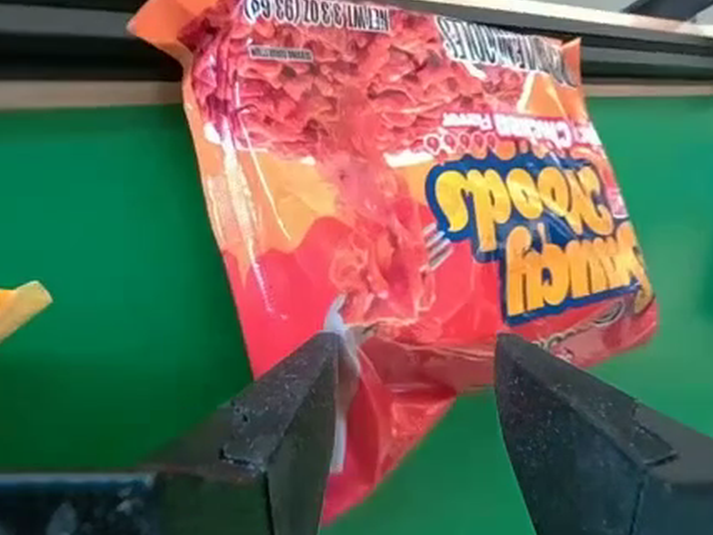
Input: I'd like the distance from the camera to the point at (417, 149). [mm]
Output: About 129 millimeters.
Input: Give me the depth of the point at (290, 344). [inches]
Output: Roughly 4.3 inches.
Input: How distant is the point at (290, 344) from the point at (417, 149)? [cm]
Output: Roughly 5.5 centimeters.
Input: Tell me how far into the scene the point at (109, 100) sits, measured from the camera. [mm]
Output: Roughly 134 millimeters.
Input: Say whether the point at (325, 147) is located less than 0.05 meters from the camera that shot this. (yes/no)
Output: no
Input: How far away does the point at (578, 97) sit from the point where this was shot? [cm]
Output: 18.1 centimeters.
